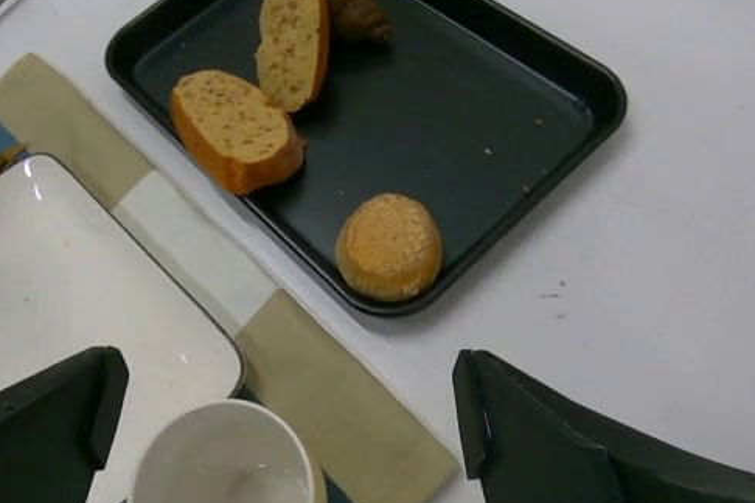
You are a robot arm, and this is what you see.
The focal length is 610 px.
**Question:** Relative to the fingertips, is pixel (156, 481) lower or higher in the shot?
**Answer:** Lower

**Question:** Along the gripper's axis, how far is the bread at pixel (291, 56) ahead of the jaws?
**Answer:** Approx. 32 centimetres

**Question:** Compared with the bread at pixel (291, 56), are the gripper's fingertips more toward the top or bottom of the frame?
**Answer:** Bottom

